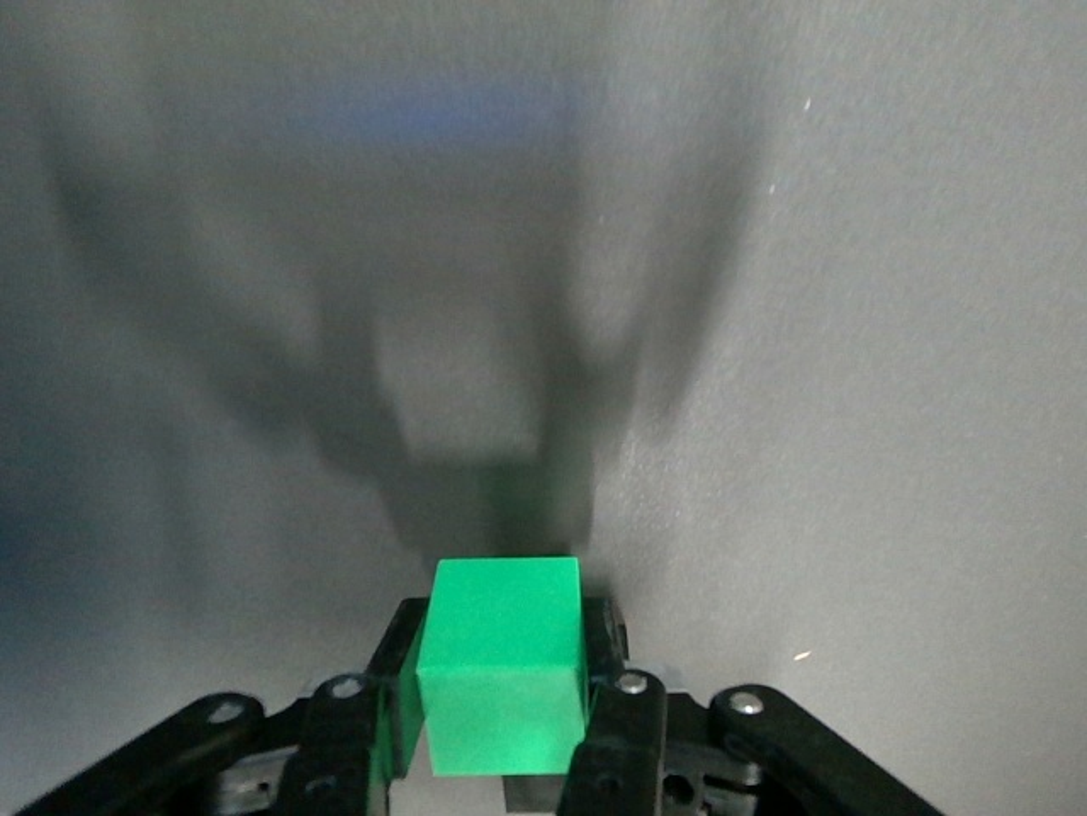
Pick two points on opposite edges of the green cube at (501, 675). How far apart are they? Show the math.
Real size ≈ 4.8 cm
Edges: (501, 558), (501, 774)
Size in the image = 774 - 558 = 216 px
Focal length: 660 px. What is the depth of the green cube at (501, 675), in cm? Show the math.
Depth = focal length * real size / size in the image = 660 * 4.8 / 216 = 14.7 cm
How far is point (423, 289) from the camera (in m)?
0.142
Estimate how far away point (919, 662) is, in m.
0.193
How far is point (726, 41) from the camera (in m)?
0.118
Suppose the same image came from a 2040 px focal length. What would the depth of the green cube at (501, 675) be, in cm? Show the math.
Depth = focal length * real size / size in the image = 2040 * 4.8 / 216 = 45.3 cm
